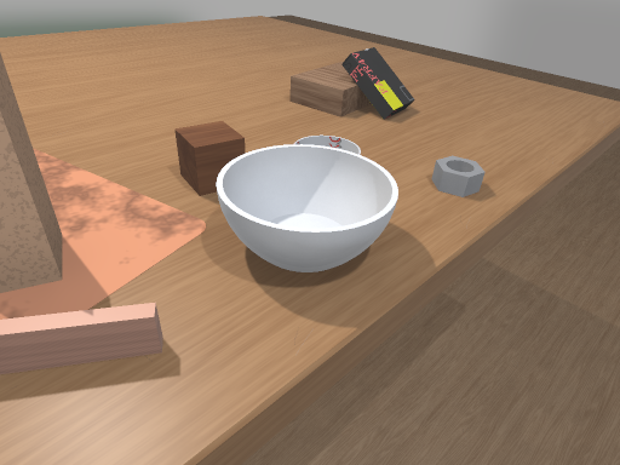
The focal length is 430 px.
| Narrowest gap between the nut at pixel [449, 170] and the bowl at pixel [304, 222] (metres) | 0.077 |
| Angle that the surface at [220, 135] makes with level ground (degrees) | 0 |
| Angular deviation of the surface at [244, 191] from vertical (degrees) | 24 |
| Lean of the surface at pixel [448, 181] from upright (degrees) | 1 |
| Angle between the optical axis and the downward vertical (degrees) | 55 |
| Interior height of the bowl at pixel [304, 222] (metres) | 0.040 |
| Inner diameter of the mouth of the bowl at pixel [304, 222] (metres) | 0.094 |
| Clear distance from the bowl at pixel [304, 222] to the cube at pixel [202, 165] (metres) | 0.032 |
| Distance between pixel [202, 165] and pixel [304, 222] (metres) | 0.081 |
